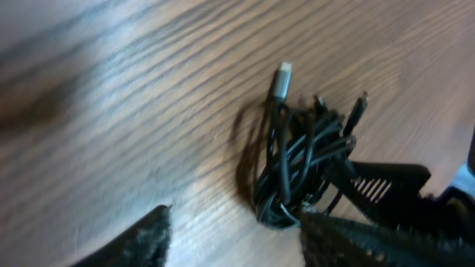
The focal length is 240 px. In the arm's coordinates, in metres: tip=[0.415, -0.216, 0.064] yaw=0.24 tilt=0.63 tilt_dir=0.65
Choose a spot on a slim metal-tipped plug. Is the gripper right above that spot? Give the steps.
Slim metal-tipped plug: pixel (284, 73)
Spot straight below the gripper: (173, 165)
Offset right in the image: about 0.090 m
Offset up in the image: about 0.059 m
Image right, in the arm's axes = (cos(yaw), sin(yaw)) = (cos(0.24), sin(0.24)) = (0.971, 0.238)
Image up, in the arm's axes = (-sin(yaw), cos(yaw)) = (-0.238, 0.971)
Move = offset right * image right + offset up * image up = 0.090 * (0.971, 0.238) + 0.059 * (-0.238, 0.971) = (0.073, 0.079) m
New position = tip + move = (0.415, -0.216) + (0.073, 0.079) = (0.488, -0.137) m
Length of the move = sqrt(0.073^2 + 0.079^2) = 0.108 m
Lined up (within 0.02 m)? 0.108 >= 0.02, so no
